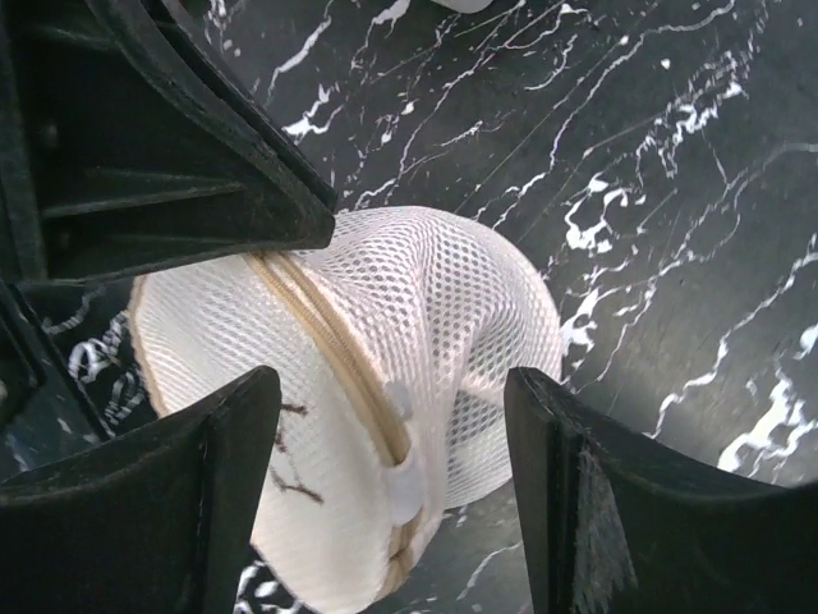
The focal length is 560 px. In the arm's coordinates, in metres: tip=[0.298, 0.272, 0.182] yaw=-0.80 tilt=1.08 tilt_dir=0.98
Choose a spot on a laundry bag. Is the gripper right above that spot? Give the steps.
Laundry bag: pixel (391, 320)
Spot straight below the gripper: (440, 381)
Error right in the picture ≈ -0.009 m
Error up in the picture ≈ 0.019 m
Picture right, in the arm's axes = (cos(yaw), sin(yaw)) = (cos(-0.80), sin(-0.80)) = (0.697, -0.717)
Picture up, in the arm's axes = (-sin(yaw), cos(yaw)) = (0.717, 0.697)
Move = error right × picture right + error up × picture up = -0.009 × (0.697, -0.717) + 0.019 × (0.717, 0.697) = (0.007, 0.020) m
New position = tip + move = (0.298, 0.272) + (0.007, 0.020) = (0.305, 0.292) m
Length of the move = √(0.007² + 0.020²) = 0.021 m
Lined up (within 0.02 m)? 0.021 ≥ 0.02, so no
